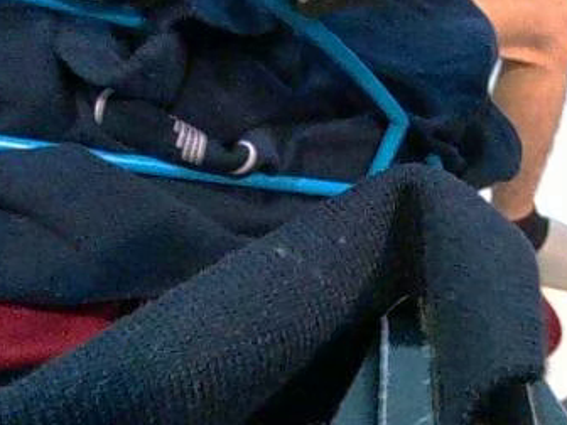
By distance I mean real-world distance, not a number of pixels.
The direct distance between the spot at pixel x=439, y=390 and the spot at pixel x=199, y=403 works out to 1.1 in.
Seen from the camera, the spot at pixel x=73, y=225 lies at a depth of 8.1 in.
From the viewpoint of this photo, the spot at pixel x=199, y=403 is 3.1 in away.
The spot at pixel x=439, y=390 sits 2.8 in from the camera.
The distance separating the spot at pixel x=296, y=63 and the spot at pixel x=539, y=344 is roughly 8.5 in.
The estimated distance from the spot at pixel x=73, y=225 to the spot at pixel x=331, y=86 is 4.7 in.
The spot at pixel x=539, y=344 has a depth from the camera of 2.8 in.
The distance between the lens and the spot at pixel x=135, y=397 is 3.0 in.
